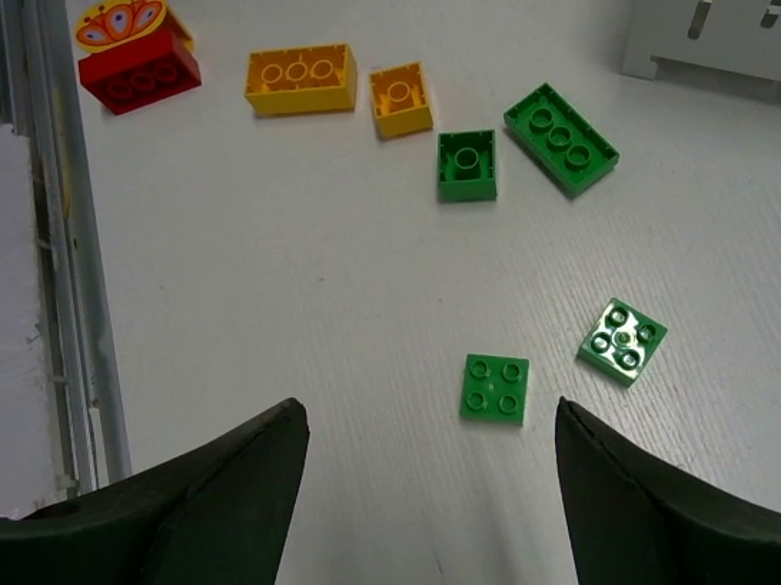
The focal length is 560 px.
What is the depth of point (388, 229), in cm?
32.8
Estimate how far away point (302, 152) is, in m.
0.349
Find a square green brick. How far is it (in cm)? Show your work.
Position in the image: (492, 379)
Edge pixels: (491, 419), (498, 357)
Size in pixels = √((498 − 491)² + (419 − 357)²) = 62 px
Physical size ≈ 3.2 cm
Distance from the camera = focal length × physical size ÷ size in pixels = 560 × 3.2 ÷ 62 = 28.9 cm
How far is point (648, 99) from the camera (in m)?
0.325
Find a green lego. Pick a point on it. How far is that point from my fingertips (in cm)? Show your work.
Where the fingertips would meet: at (430, 414), depth ≈ 14.9 cm
Green lego: at (468, 150), depth ≈ 31.0 cm
Forward = object depth − fingertip depth = 31.0 − 14.9 = 16.1 cm
Right of the fingertips ≈ 1.4 cm
Down from the fingertips ≈ -12.8 cm
Distance = √(forward² + right² + down²) = √(16.1² + 1.4² + (-12.8)²) = 20.6 cm
